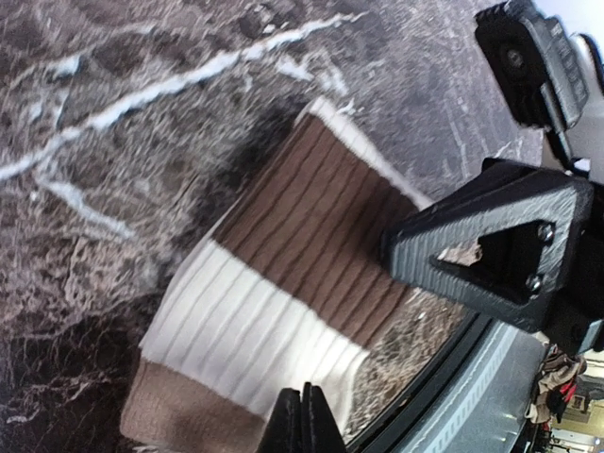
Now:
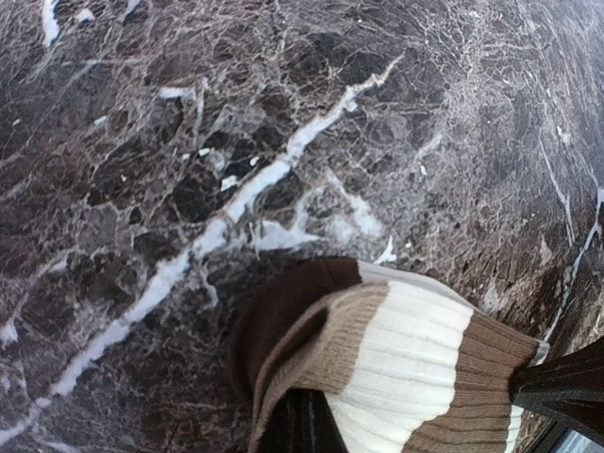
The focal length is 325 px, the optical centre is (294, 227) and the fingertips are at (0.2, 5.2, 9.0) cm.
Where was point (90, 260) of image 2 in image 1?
[169, 36]
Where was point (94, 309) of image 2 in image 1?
[163, 62]
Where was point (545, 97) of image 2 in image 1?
[452, 77]
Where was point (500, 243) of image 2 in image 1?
[415, 142]
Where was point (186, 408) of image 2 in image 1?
[207, 162]
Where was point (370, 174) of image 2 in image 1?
[343, 60]
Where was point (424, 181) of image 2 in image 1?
[371, 80]
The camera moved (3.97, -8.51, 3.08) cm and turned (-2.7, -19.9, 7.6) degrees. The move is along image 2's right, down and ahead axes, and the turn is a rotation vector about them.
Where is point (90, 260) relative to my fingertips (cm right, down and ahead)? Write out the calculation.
In image 1: (169, 36)
Lens distortion: too large to triangulate
Estimated depth ≈ 8.2 cm
Right of the camera ≈ -6.0 cm
Down from the camera ≈ 1.0 cm
Offset = (right, down, depth) - fingertips = (-6.0, 1.0, 8.2) - (0.2, 5.2, 9.0) = (-6.2, -4.2, -0.8) cm
Would closing now pinch that exact spot? no
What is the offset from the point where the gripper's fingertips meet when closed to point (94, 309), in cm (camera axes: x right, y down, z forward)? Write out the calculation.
In image 1: (163, 62)
Lens distortion: too large to triangulate
Estimated depth ≈ 8.1 cm
Right of the camera ≈ -5.9 cm
Down from the camera ≈ 2.4 cm
Offset = (right, down, depth) - fingertips = (-5.9, 2.4, 8.1) - (0.2, 5.2, 9.0) = (-6.1, -2.8, -0.9) cm
Would closing now pinch that exact spot? no
